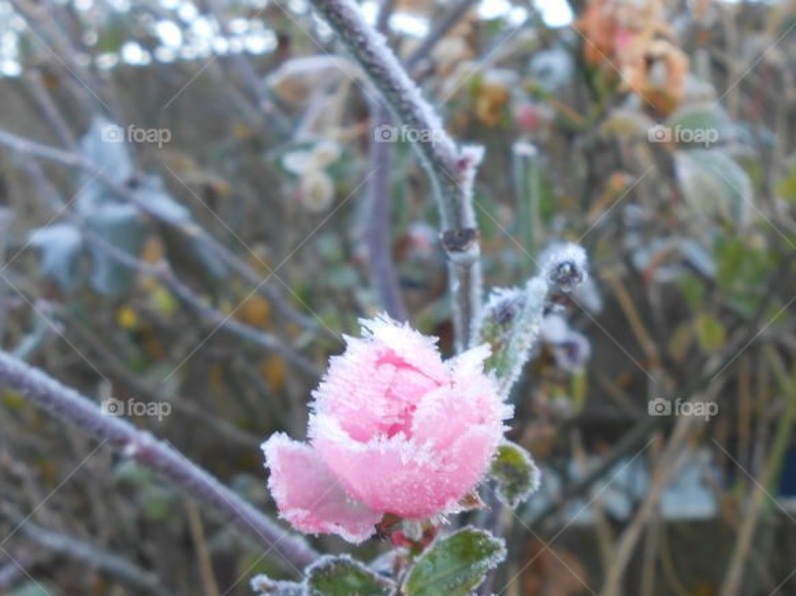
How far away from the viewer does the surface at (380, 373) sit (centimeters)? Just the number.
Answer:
21.6
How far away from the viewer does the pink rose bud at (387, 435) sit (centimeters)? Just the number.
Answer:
21.7
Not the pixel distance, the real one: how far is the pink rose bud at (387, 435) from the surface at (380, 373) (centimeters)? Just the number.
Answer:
0.9
